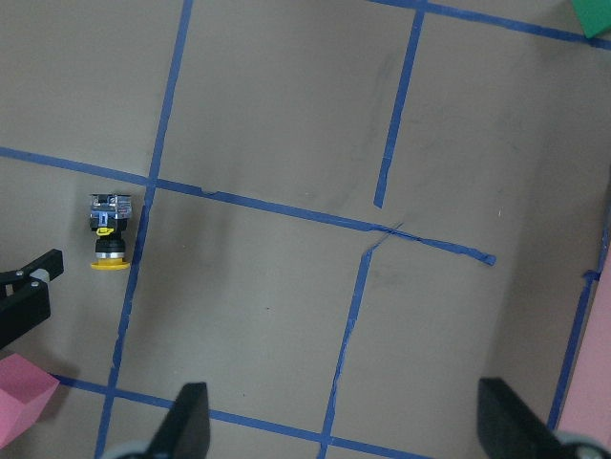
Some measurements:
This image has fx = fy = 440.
point (211, 63) depth from viewpoint (cm) = 47.1
distance from point (124, 154) to point (59, 136) (cm) = 7.4
measured depth of point (59, 136) (cm) = 48.0
depth of point (183, 33) (cm) = 47.1
depth to point (124, 154) (cm) = 47.9
